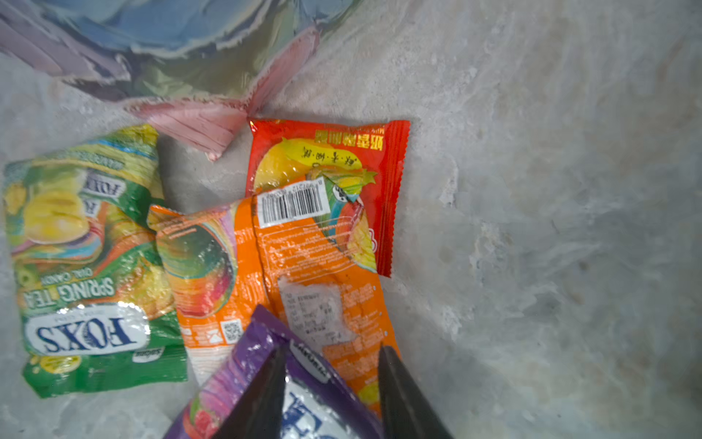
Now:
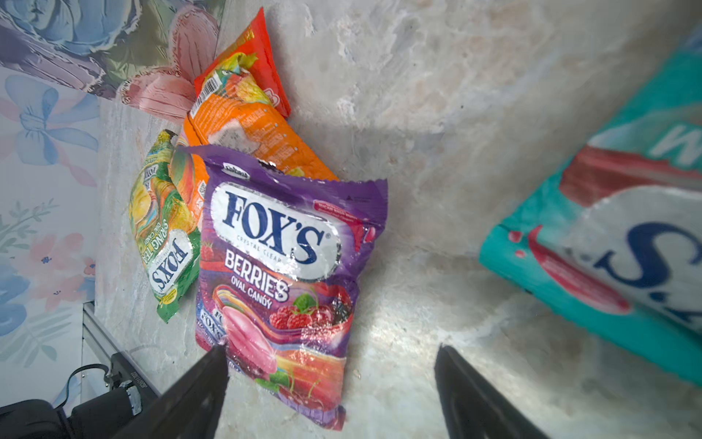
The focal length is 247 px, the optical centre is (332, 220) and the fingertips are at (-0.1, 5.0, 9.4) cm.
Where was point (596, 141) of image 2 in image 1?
out of view
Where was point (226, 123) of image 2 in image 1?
[321, 283]
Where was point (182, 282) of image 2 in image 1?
[101, 364]
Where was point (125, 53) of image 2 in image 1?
[192, 71]
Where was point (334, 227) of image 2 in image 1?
out of view
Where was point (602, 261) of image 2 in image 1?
out of view
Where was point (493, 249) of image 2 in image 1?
out of view
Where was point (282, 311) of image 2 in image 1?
out of view
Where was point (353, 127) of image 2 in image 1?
[449, 347]
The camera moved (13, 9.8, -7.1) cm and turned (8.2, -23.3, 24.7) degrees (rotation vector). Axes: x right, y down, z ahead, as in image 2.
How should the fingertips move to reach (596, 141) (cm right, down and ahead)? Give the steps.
Match in image 1: out of view, so can't triangulate
Depth: about 8.8 cm
Right of the camera: about 9.4 cm
Down from the camera: about -2.6 cm
Offset = (right, down, depth) - fingertips = (9.4, -2.6, 8.8) - (-0.1, 5.0, 9.4) = (9.5, -7.6, -0.6) cm
Between the fingers? no
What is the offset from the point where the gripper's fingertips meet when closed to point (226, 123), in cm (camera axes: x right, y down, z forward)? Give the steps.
Match in image 1: (321, 283)
Lens distortion: small
Corrected for the turn = (321, 283) rotated by (-8.2, 23.3, -24.7) degrees = (466, 305)
Disparity in x = 466 - 226 = 240 px
Pixels from centre = 466 - 332 = 134 px
Depth = (focal length * move right - pixels from centre * move ahead) / disparity = (247 * 13 - 134 * (-7.1)) / 240 = (3211 - (-951.4)) / 240 = 4162.4 / 240 = 17.3 cm
Right of the camera: about -7.4 cm
Down from the camera: about -6.4 cm
Offset = (right, down, depth) - fingertips = (-7.4, -6.4, 17.3) - (-0.1, 5.0, 9.4) = (-7.3, -11.4, 7.9) cm
Between the fingers? no
